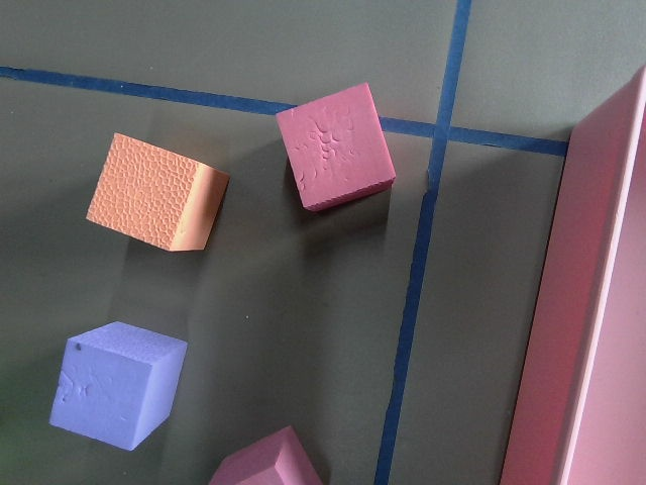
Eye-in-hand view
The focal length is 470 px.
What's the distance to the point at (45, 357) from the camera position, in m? about 0.369 meters
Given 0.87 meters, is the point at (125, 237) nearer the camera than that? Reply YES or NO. YES
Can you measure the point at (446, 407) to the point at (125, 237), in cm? about 27.2 centimeters
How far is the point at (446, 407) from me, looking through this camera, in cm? about 33.7 centimeters
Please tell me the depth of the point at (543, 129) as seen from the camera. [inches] about 12.9 inches
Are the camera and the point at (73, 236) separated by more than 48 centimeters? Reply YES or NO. NO
